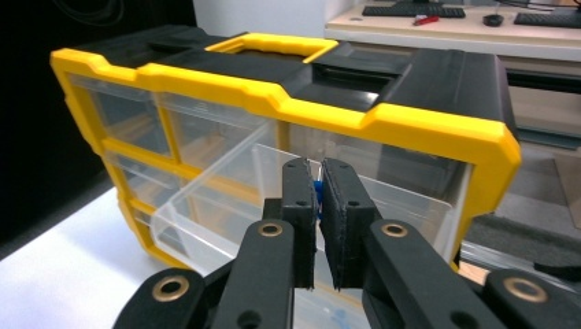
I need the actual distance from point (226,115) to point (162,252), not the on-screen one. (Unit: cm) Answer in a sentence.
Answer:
I get 31.5cm.
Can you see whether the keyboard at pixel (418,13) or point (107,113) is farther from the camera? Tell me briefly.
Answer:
The keyboard at pixel (418,13), by depth.
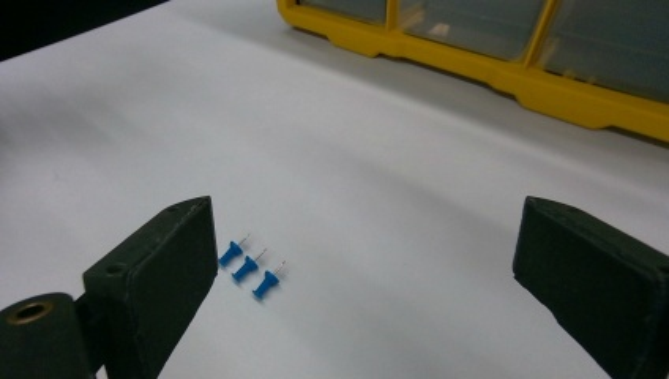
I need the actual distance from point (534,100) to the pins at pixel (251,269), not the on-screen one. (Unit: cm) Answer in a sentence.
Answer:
I get 23.1cm.
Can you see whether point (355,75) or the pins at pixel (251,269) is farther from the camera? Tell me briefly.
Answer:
Point (355,75), by depth.
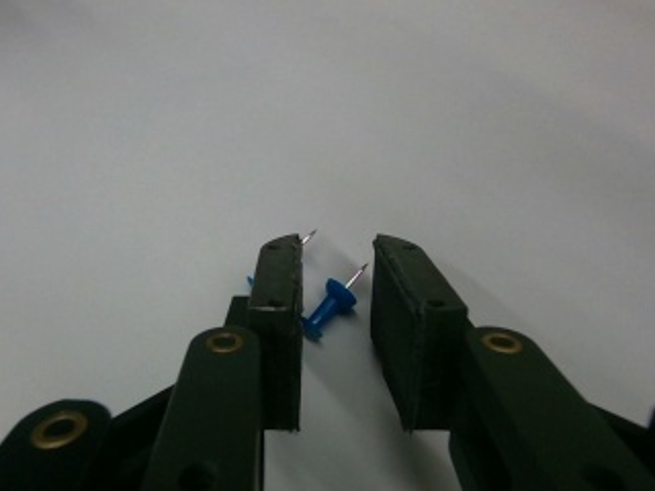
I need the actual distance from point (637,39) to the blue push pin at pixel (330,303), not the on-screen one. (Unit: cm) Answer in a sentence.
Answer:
I get 14.8cm.
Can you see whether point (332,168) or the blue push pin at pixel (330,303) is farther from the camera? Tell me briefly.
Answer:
Point (332,168), by depth.
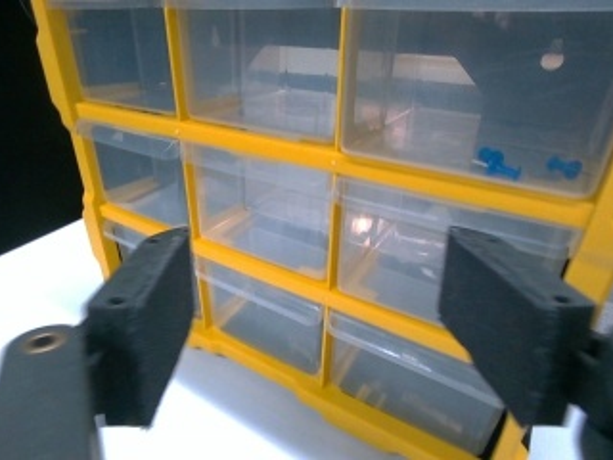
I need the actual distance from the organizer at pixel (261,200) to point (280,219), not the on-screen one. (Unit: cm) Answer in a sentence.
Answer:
I get 1.9cm.
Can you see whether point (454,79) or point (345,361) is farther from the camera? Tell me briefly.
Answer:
Point (345,361), by depth.
